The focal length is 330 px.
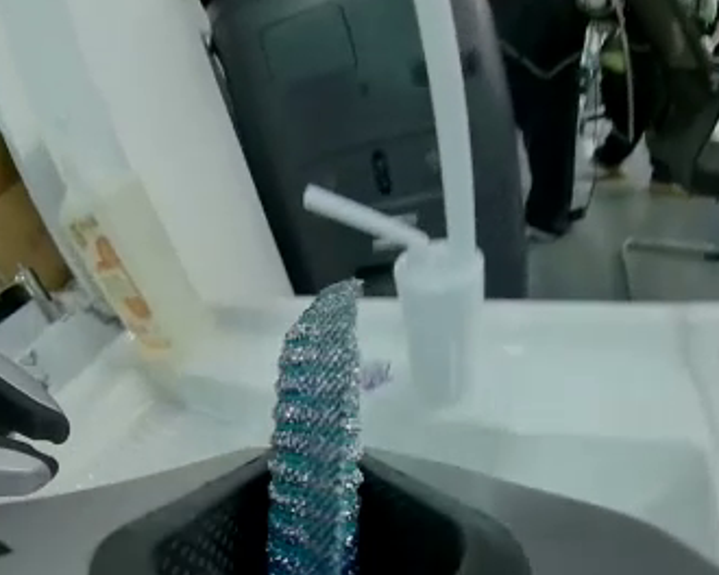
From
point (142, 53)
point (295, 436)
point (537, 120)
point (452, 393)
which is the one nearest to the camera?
point (295, 436)

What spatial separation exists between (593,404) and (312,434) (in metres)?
0.23

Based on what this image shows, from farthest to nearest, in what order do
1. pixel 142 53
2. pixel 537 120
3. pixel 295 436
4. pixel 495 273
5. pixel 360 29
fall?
pixel 537 120
pixel 495 273
pixel 360 29
pixel 142 53
pixel 295 436

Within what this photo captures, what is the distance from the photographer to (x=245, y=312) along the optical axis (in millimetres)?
377

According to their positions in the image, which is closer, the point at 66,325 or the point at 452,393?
the point at 452,393

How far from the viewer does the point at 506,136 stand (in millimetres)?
599

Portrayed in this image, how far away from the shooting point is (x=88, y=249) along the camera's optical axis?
0.933 ft

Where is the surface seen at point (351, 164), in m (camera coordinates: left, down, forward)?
(0.012, -0.236, 0.608)

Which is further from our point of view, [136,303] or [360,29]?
[360,29]

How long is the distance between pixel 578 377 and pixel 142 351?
46.6 cm

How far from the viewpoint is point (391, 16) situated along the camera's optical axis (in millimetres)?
467

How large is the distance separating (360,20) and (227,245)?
0.45m

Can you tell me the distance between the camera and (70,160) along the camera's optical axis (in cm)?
25.4

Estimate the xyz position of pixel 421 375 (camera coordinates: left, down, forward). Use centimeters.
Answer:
(-4.7, 6.5, 23.9)

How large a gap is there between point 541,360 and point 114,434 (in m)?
0.47

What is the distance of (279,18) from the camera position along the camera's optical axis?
47.1 cm

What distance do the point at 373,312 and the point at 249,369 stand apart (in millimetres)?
143

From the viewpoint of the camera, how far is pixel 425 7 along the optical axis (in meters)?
0.13

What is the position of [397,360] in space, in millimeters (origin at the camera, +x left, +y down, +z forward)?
(-35, 65, 292)

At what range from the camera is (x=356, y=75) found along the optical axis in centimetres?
52.3

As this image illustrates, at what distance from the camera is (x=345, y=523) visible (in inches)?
2.45

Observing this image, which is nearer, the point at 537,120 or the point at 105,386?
the point at 105,386

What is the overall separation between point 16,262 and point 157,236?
1392 mm
